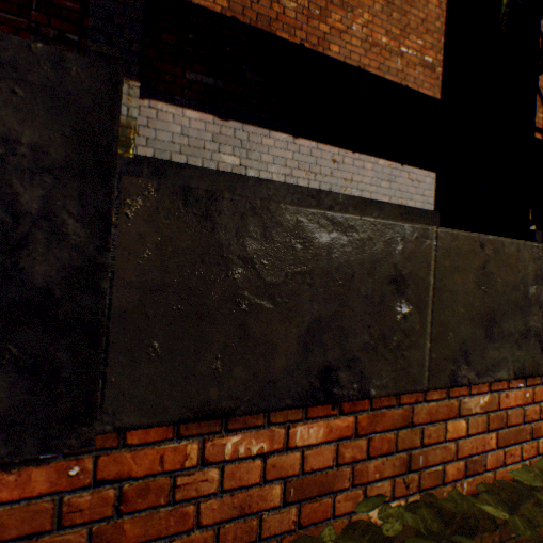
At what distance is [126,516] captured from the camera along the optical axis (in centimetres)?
100

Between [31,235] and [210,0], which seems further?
[210,0]

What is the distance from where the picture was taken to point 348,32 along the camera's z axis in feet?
13.4

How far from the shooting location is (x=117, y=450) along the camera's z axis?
3.22 feet

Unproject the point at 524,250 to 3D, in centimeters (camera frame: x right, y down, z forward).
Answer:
(126, -11, 178)

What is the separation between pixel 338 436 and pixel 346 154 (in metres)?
3.51

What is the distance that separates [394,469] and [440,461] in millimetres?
288

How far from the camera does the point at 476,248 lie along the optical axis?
1601 mm

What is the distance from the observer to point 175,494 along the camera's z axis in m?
1.07

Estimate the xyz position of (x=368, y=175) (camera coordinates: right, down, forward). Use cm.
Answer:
(121, -121, 431)

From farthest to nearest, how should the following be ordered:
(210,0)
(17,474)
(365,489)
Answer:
(210,0)
(365,489)
(17,474)

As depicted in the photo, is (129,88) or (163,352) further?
(129,88)

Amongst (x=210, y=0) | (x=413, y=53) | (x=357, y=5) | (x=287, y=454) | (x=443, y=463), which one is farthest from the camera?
(x=413, y=53)

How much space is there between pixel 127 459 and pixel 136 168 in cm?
237

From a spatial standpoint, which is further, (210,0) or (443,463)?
(210,0)

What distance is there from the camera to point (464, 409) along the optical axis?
1.71 metres

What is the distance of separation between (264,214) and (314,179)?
9.91ft

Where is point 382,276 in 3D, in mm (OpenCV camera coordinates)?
(424, 18, 1341)

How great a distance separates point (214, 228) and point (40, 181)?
46cm

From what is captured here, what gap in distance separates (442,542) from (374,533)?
56cm

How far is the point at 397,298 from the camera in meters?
1.38

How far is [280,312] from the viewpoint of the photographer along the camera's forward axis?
114 centimetres

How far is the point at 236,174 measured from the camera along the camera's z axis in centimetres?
338
